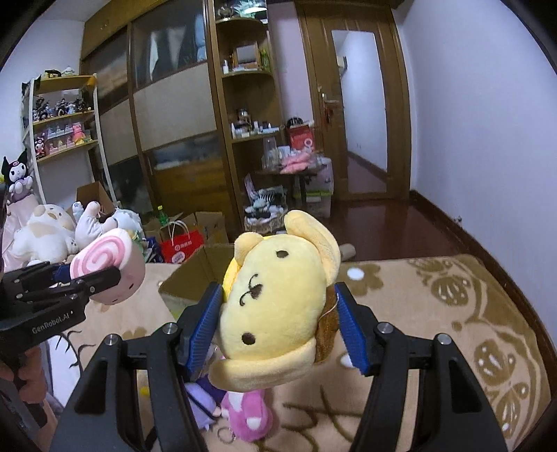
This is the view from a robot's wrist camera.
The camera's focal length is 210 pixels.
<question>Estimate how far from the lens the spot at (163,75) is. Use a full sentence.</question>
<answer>Looking through the camera, the spot at (163,75) is about 102.9 cm away.</answer>
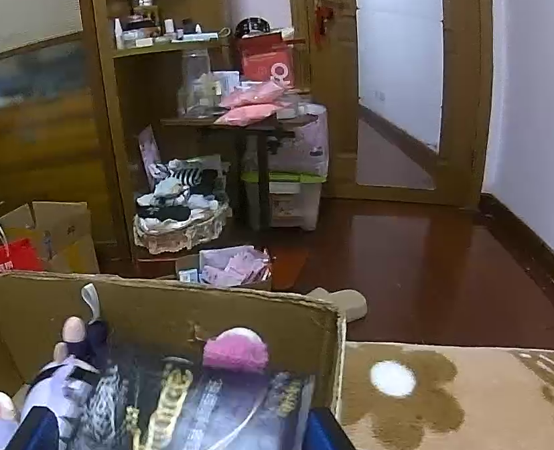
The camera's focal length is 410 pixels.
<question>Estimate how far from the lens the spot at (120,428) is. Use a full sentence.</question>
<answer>Looking through the camera, the spot at (120,428) is about 8.9 cm away.</answer>
